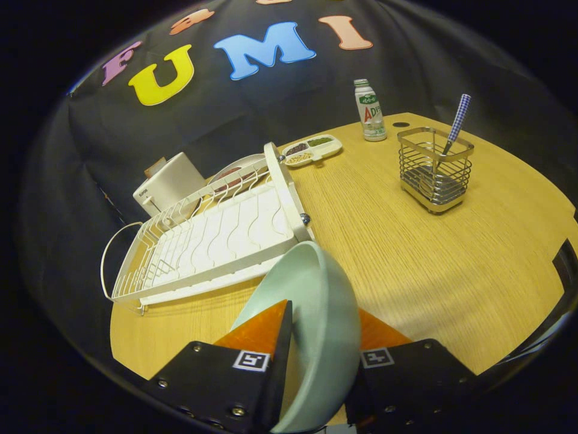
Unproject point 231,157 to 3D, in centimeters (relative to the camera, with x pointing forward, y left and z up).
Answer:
(73.3, 23.4, 27.3)

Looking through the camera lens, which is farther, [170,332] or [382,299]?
[170,332]

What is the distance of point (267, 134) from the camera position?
70.5cm

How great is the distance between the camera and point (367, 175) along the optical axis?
1.111 feet

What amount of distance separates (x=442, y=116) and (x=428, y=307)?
985 millimetres

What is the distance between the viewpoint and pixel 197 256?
13.18 inches

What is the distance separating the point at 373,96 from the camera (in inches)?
13.59

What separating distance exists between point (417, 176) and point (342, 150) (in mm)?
266

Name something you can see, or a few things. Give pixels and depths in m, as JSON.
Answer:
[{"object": "dish rack", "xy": [211, 241], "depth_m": 0.355}, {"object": "desk", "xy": [433, 259], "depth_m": 0.172}]

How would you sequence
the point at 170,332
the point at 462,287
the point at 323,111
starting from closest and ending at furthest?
the point at 462,287
the point at 170,332
the point at 323,111

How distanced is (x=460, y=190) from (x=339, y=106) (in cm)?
67.5

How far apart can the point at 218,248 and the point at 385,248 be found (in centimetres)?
26.6

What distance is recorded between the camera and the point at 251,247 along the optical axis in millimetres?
297

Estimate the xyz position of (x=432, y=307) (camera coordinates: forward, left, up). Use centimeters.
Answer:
(13.3, -13.6, -10.1)

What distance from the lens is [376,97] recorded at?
34.9 centimetres

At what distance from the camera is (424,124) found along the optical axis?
0.439 metres

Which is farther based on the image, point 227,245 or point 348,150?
point 348,150

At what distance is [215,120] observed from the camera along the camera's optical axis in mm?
633
